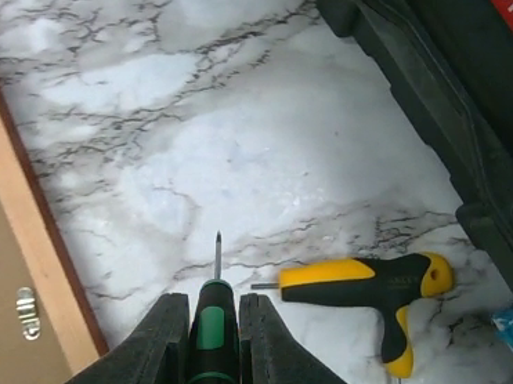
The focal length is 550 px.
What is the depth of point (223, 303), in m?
0.144
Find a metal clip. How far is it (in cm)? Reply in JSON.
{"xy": [25, 304], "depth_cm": 24.9}
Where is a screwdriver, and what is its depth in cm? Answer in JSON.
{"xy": [385, 286], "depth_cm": 24.1}
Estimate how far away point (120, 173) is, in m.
0.259
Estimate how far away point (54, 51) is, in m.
0.262
